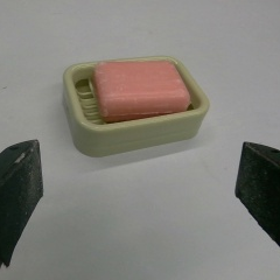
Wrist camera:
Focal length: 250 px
How long is the pink soap bar at pixel (141, 90) from one end to the other? Report lengths in millimeters. Number only.
75
What depth would a depth sensor at the camera report for the pink soap bar at pixel (141, 90)? Report lengths in millimeters. Number only.
205
How far does the cream soap dish at pixel (131, 135) lie from the point of view of this shot? Report lengths in millimeters. Number only.
208
